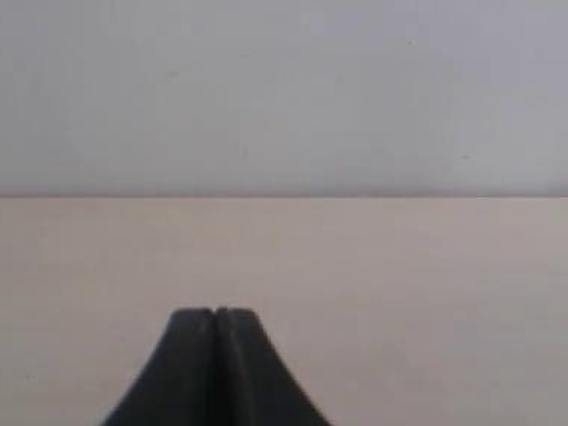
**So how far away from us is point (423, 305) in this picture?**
Estimated at 0.594m.

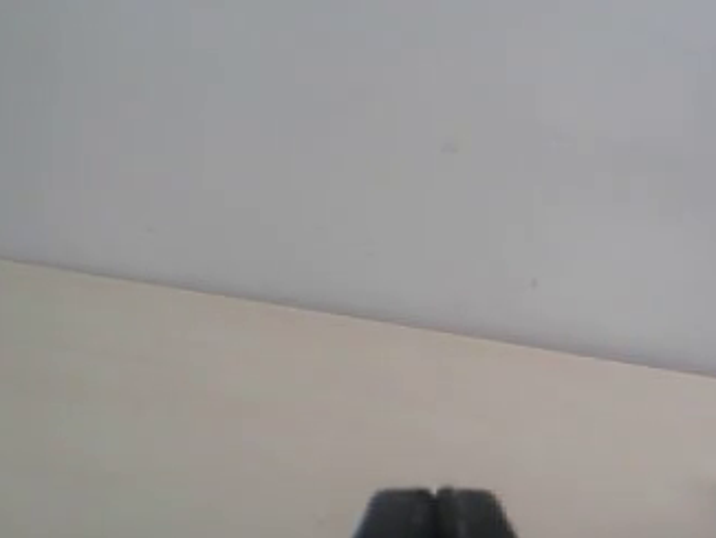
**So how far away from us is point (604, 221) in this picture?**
Estimated at 0.708m.

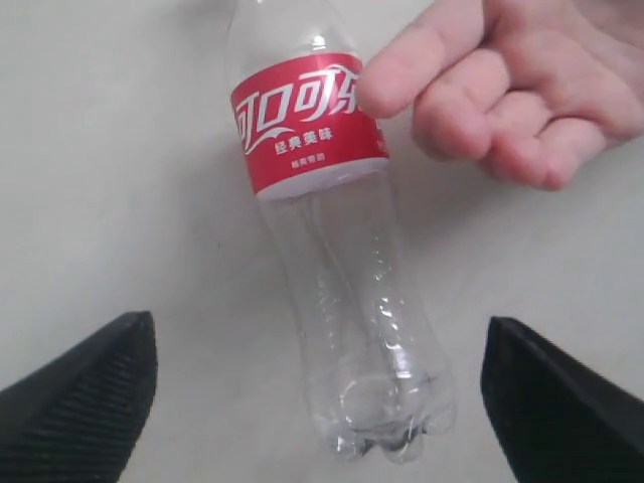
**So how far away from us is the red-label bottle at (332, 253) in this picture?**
Estimated at 0.250m.

